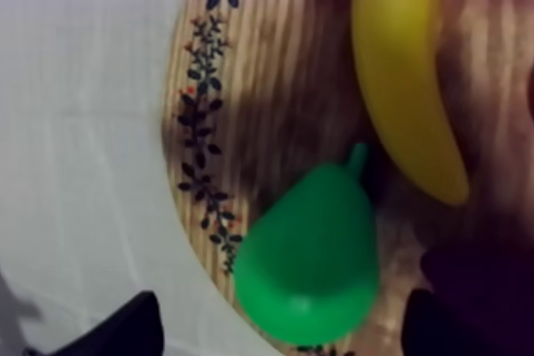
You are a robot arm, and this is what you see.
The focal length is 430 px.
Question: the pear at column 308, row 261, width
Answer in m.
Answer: 0.063 meters

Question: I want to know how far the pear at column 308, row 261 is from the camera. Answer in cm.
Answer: 17.3 centimeters

